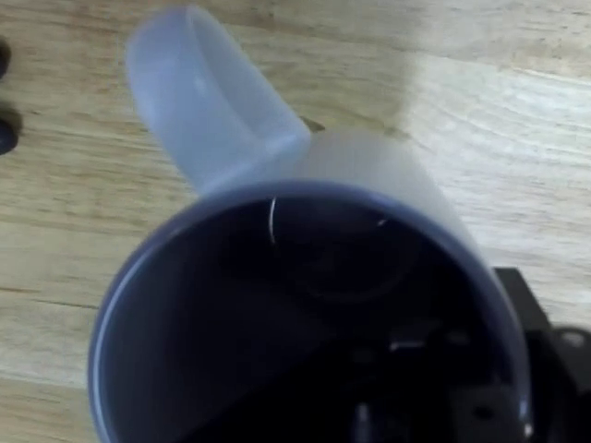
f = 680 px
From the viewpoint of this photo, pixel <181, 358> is 0.17 m away.
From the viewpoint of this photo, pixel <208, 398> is 0.17 m away.
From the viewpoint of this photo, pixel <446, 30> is 0.29 m away.
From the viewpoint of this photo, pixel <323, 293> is 0.24 m away.
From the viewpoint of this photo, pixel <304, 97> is 0.31 m away.
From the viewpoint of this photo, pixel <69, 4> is 0.31 m away.
